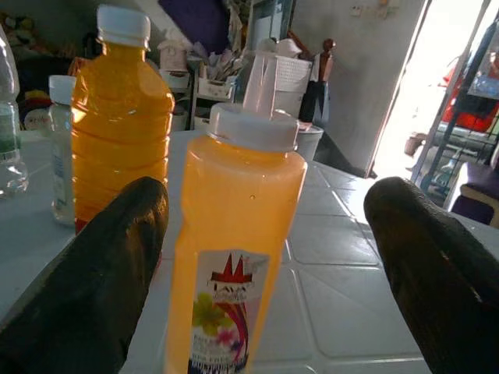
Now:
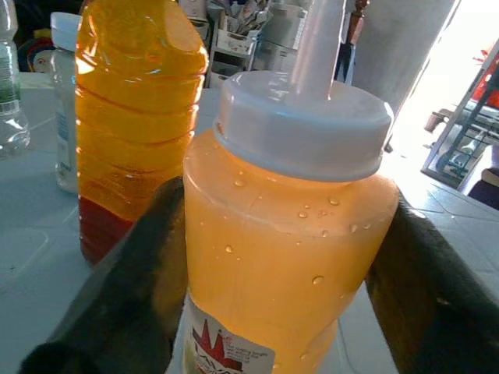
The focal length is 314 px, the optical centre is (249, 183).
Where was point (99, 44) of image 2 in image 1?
[89, 95]
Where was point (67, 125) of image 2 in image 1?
[63, 165]
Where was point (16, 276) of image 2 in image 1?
[21, 294]
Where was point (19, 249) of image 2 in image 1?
[23, 273]
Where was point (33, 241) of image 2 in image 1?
[35, 266]
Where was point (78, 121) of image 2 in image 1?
[74, 156]
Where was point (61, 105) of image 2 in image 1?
[57, 148]
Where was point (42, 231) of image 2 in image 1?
[42, 258]
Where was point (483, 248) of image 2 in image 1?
hidden
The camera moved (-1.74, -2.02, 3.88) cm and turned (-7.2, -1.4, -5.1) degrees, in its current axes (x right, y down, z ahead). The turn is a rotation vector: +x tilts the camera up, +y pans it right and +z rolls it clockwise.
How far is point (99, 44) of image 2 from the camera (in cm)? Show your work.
Same point in image 1: (89, 95)
Lens distortion: small
With the camera's turn undone = (89, 95) rotated by (7.2, 1.4, 5.1) degrees = (102, 38)
Shift in y = 38 − 44 = -6 px, too small to triangulate
Depth ≈ 13.4 cm
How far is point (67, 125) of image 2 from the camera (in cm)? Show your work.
Same point in image 1: (63, 165)
Lens distortion: small
With the camera's turn undone = (63, 165) rotated by (7.2, 1.4, 5.1) degrees = (74, 109)
Shift in y = 109 − 125 = -16 px
Pixels from centre = 109 − 183 = -74 px
Depth = (focal length × move down − pixels from centre × move ahead) / shift = (314 × (-2.02) − (-74) × 3.88) / (-16) = (-634.28 − (-287.12)) / (-16) = -347.16 / (-16) = 21.7 cm
